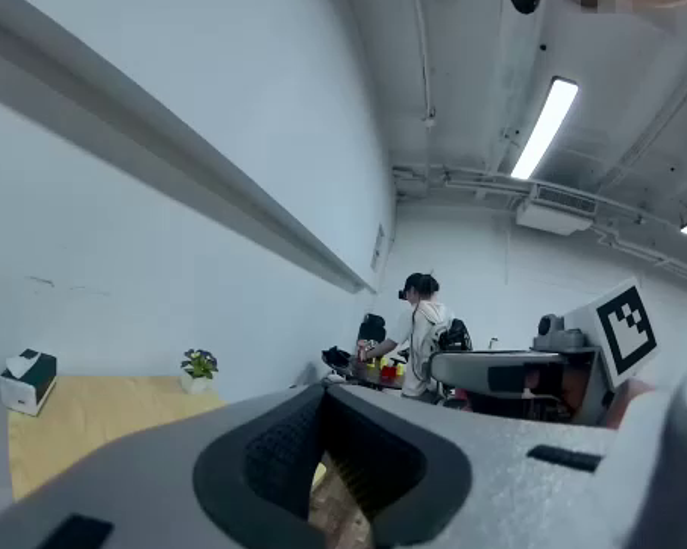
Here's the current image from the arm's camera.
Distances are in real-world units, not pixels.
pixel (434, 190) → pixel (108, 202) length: 3.71 m.
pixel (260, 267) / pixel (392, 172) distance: 2.49 m.
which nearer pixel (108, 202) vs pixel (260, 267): Pixel (108, 202).
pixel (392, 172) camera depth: 2.90 m.
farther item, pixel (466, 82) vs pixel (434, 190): Pixel (434, 190).
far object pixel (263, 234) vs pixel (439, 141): Pixel (439, 141).
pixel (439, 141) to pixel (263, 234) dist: 2.43 m.
